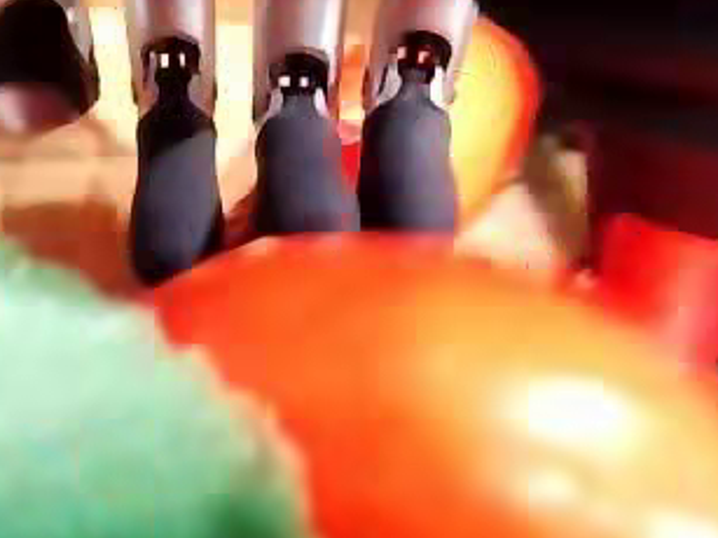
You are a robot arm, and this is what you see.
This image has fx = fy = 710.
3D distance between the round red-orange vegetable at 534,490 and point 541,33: 5.3 centimetres
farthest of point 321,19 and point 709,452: point 321,19
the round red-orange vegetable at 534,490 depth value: 7.5 centimetres
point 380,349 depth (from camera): 8.1 centimetres
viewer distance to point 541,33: 9.0 centimetres
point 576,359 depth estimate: 8.5 centimetres
